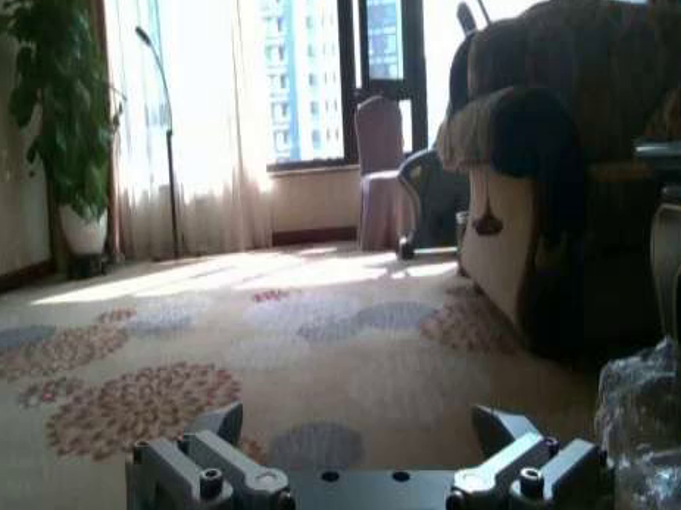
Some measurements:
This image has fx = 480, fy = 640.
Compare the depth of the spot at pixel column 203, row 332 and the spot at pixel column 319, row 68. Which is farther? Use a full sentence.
In this photo, of the spot at pixel column 203, row 332 and the spot at pixel column 319, row 68, the more distant one is the spot at pixel column 319, row 68.
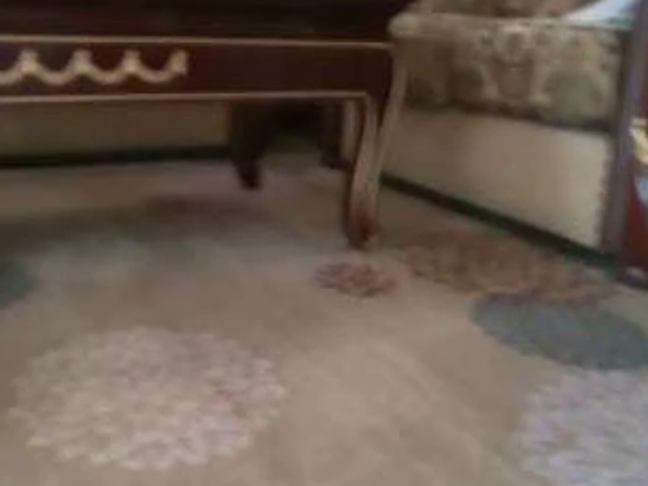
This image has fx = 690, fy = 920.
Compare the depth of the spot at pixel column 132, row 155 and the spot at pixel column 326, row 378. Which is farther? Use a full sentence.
In this photo, of the spot at pixel column 132, row 155 and the spot at pixel column 326, row 378, the more distant one is the spot at pixel column 132, row 155.
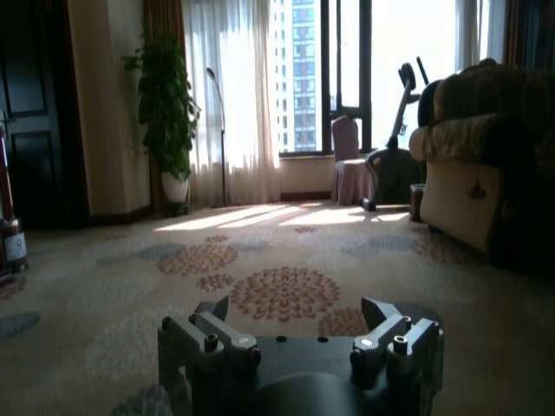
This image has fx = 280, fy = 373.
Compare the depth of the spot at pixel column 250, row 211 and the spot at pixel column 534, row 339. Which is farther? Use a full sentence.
In this photo, of the spot at pixel column 250, row 211 and the spot at pixel column 534, row 339, the more distant one is the spot at pixel column 250, row 211.
